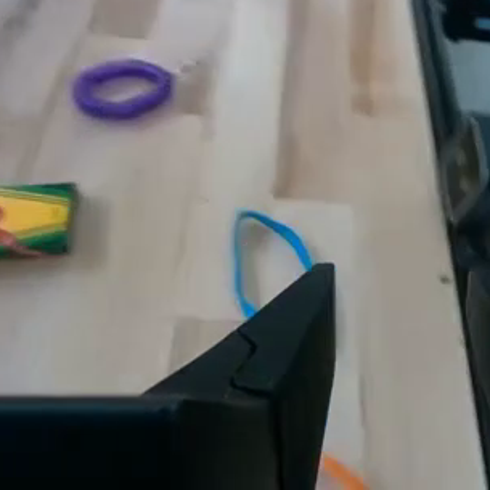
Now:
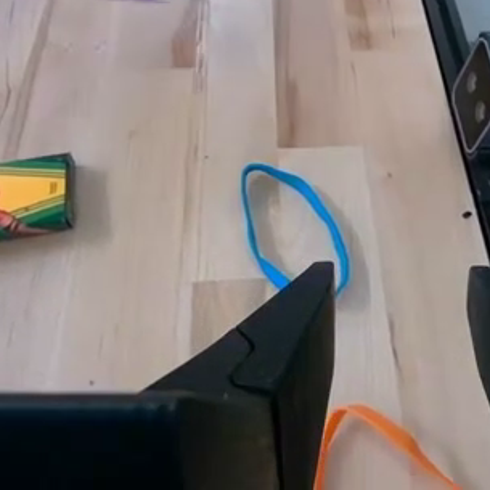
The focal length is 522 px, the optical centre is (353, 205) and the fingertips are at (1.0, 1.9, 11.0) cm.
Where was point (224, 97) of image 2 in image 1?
[228, 146]
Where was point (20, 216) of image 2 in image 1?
[20, 237]
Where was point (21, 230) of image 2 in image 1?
[20, 251]
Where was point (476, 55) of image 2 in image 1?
[465, 133]
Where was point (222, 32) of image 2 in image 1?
[234, 87]
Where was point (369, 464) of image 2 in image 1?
out of view
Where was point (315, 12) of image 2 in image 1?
[323, 75]
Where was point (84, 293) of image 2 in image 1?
[72, 316]
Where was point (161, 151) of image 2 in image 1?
[163, 190]
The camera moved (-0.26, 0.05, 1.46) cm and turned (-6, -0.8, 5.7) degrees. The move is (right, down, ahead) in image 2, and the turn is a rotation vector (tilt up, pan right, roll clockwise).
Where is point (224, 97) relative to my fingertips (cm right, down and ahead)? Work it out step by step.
Same point in image 1: (228, 146)
Lens distortion: small
Corrected for the turn = (228, 146) rotated by (6, 0.8, -5.7) degrees = (226, 103)
Shift in y = 103 - 97 = 6 px, too small to triangulate
Depth by eye ≈ 27.8 cm
Right of the camera = (x - centre x) · depth / focal length = (224 - 353) · 27.8 / 522 = -6.9 cm
Down from the camera = (y - centre y) · depth / focal length = (97 - 205) · 27.8 / 522 = -5.8 cm
Offset = (right, down, depth) - fingertips = (-6.9, -5.8, 27.8) - (1.0, 1.9, 11.0) = (-7.9, -7.7, 16.8) cm
Between the fingers? no
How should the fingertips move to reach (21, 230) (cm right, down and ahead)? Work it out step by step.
Same point in image 1: (20, 251)
Lens distortion: small
Corrected for the turn = (20, 251) rotated by (6, 0.8, -5.7) degrees = (36, 228)
Shift in x = 36 - 21 = 15 px
Pixels from centre = 36 - 353 = -317 px
Depth = (focal length · move right - pixels from centre · move ahead) / shift = (522 · (-0.26) - (-317) · 1.46) / 15 = (-135.72 - (-462.82)) / 15 = 327.1 / 15 = 21.8 cm
Right of the camera = (x - centre x) · depth / focal length = (21 - 353) · 21.8 / 522 = -13.9 cm
Down from the camera = (y - centre y) · depth / focal length = (230 - 205) · 21.8 / 522 = 1.0 cm
Offset = (right, down, depth) - fingertips = (-13.9, 1.0, 21.8) - (1.0, 1.9, 11.0) = (-14.9, -0.9, 10.8) cm
Between the fingers? no
